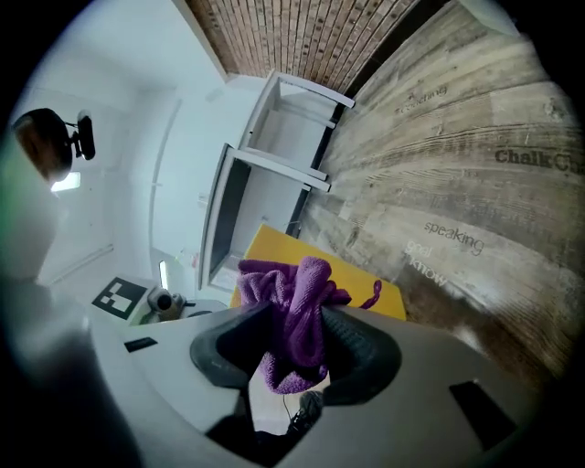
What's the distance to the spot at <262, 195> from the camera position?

roughly 1.558 m

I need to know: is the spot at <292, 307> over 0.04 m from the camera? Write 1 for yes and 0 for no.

1

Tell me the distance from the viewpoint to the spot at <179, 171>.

roughly 1.347 m

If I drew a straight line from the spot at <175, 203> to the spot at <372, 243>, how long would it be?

roughly 2.181 m

